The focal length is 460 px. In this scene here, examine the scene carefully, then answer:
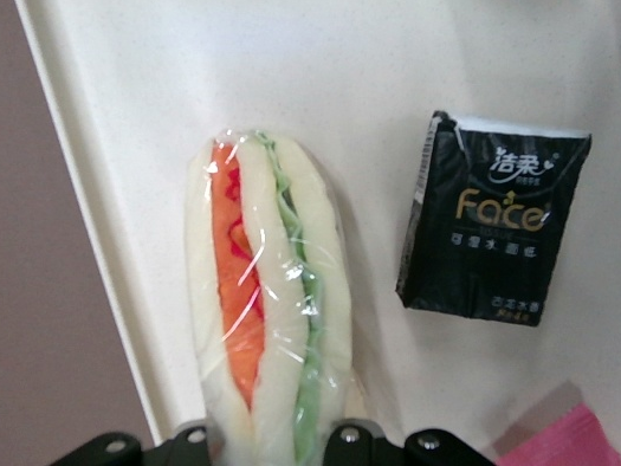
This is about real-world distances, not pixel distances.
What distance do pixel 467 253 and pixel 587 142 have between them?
0.054m

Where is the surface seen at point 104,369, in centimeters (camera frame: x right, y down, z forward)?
(-9.3, 6.2, 20.6)

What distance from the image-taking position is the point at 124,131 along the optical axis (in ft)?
0.603

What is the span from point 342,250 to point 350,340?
0.029m

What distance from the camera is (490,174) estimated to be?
15.4cm

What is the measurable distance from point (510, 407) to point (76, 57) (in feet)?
0.766

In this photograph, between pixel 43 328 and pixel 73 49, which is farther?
pixel 43 328

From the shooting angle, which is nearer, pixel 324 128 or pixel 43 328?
pixel 324 128

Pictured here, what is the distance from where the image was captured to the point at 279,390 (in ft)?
0.408

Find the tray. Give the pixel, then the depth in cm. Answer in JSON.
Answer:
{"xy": [110, 133], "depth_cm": 18.4}

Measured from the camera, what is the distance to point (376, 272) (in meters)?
0.190

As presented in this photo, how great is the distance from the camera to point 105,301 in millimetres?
199

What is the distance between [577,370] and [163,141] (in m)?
0.201

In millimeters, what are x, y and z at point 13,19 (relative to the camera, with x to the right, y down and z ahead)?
(-116, -84, 180)

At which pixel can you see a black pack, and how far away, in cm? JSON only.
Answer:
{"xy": [498, 232], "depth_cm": 15.7}

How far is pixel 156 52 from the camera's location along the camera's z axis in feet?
0.583

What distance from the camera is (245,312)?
13.6 centimetres

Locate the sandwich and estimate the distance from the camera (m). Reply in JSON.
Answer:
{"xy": [270, 310], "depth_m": 0.133}

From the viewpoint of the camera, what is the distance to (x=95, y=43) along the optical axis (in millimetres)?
178

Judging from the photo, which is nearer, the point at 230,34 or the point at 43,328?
the point at 230,34
